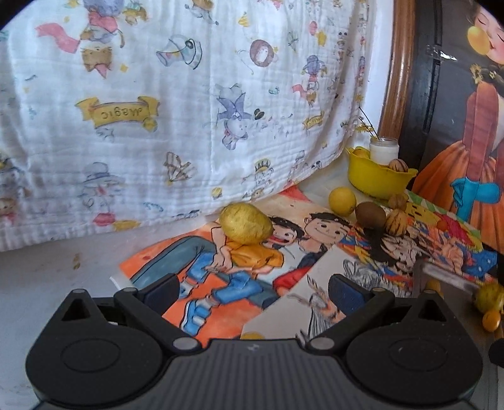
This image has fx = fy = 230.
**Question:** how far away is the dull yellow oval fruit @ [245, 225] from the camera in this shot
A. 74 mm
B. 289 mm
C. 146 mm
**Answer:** B.

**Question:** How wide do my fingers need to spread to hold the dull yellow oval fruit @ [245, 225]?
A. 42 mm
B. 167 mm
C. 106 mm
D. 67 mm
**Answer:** D.

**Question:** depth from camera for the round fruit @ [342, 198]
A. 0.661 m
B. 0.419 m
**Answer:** B.

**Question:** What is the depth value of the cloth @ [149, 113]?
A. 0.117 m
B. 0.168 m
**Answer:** B.

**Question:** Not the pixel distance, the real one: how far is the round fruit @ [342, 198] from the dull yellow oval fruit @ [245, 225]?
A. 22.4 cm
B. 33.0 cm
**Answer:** A.

